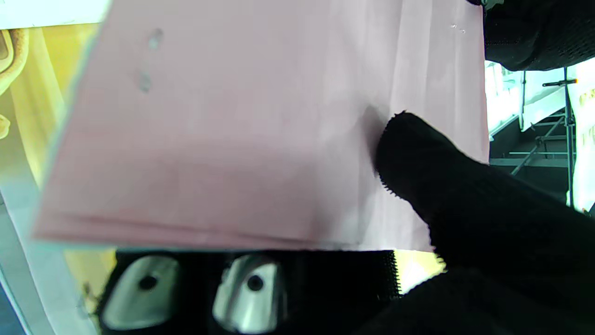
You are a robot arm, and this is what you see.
the spot at pixel [16, 55] distance to camera (mm) = 332
camera-to-spot at pixel [573, 134] distance (mm) = 1111
range to the spot at pixel [242, 265] (mm) = 69
distance camera to the spot at pixel [588, 197] (mm) = 1141
Distance (the spot at pixel [586, 172], the spot at pixel [588, 197]) (mm) = 115
camera-to-spot at pixel [46, 66] distance (mm) = 346
depth at the spot at pixel [29, 201] (mm) = 320
range to the spot at pixel [586, 172] (mm) = 1127
